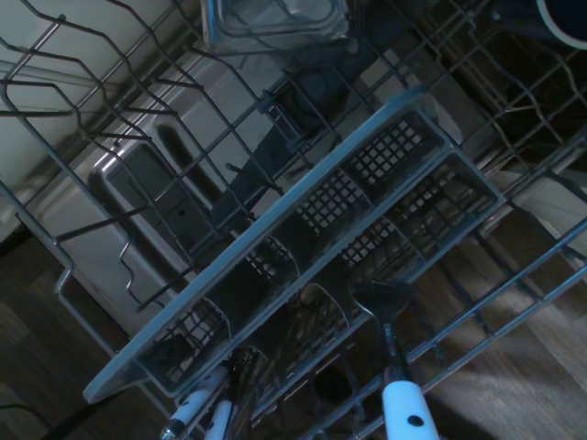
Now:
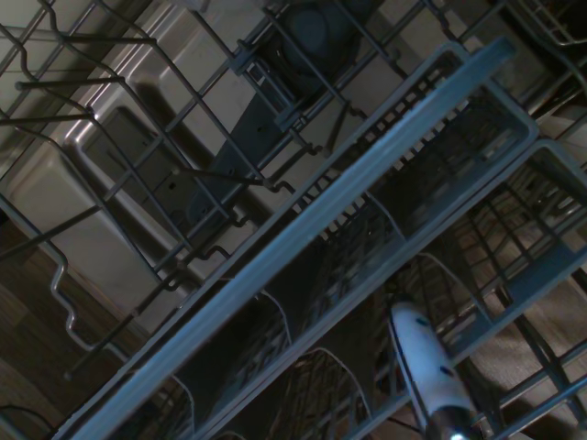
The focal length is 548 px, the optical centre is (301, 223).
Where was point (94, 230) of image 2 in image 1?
[111, 248]
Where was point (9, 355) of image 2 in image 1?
[5, 373]
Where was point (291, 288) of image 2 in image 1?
[298, 249]
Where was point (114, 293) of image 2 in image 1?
[122, 306]
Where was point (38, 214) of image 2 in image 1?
[62, 232]
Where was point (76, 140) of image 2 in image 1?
[102, 170]
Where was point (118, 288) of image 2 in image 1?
[127, 301]
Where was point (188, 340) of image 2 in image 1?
[262, 223]
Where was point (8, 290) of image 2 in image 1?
[12, 310]
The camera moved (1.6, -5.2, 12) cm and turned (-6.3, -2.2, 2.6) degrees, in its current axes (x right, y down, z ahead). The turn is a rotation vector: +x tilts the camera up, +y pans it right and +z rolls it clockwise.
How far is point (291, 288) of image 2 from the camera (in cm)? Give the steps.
In image 1: (298, 249)
Lens distortion: small
With the camera's turn undone = (298, 249) rotated by (6.3, 2.2, -2.6) degrees = (319, 188)
Parallax in y = 188 - 288 = -100 px
Pixels from centre = 188 - 223 = -35 px
Depth = (focal length * move down - pixels from centre * move ahead) / parallax = (548 * (-5.2) - (-35) * 12) / (-100) = (-2849.6 - (-420)) / (-100) = -2429.6 / (-100) = 24.3 cm
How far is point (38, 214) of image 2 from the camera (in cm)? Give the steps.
In image 1: (62, 232)
Lens distortion: small
With the camera's turn undone = (62, 232) rotated by (6.3, 2.2, -2.6) degrees = (85, 182)
Parallax in x = 85 - 38 = 47 px
Pixels from centre = 85 - 301 = -216 px
Depth = (focal length * move right - pixels from centre * move ahead) / parallax = (548 * 1.6 - (-216) * 12) / 47 = (876.8 - (-2592)) / 47 = 3468.8 / 47 = 73.8 cm
